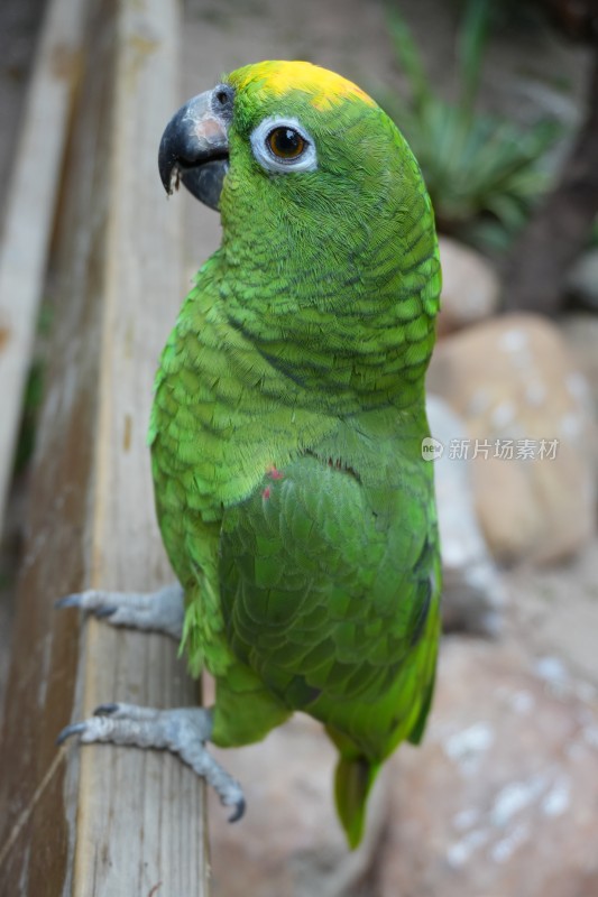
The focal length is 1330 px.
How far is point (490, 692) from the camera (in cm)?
86.4
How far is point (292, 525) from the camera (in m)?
0.488
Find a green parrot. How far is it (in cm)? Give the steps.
Pixel: (297, 432)
Endpoints: (297, 62), (348, 841)
Span in the image = √((348 - 297)² + (841 - 62)²) = 781 px
Physical span ≈ 28.8 cm
Distance from the camera = focal length × physical span / span in the image = 1330 × 28.8 / 781 = 49.0 cm
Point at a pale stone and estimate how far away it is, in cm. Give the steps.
Pixel: (524, 427)
Endpoints: (495, 320), (553, 560)
Span in the image = √((553 - 495)² + (560 - 320)²) = 247 px
Physical span ≈ 22.0 cm
Distance from the camera = focal length × physical span / span in the image = 1330 × 22.0 / 247 = 118.5 cm
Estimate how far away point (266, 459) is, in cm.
48.8
